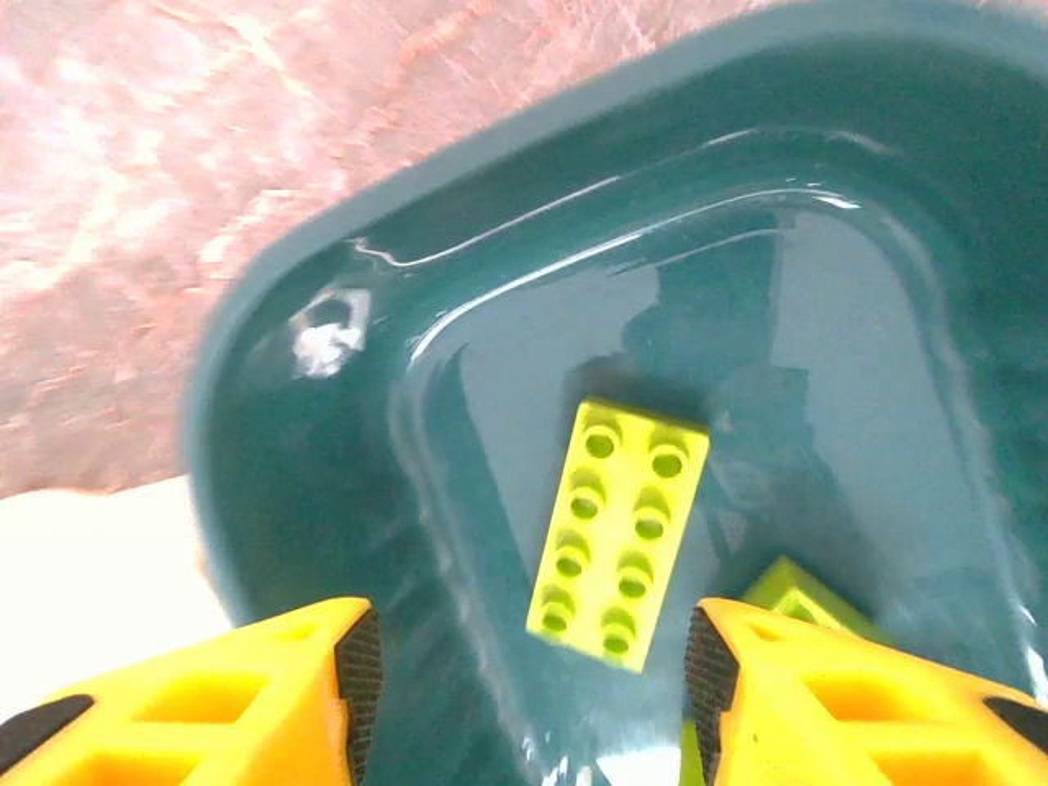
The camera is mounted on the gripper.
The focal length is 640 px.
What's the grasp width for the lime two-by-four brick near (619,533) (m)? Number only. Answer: 0.032
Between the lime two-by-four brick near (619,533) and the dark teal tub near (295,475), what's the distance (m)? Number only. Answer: 0.076
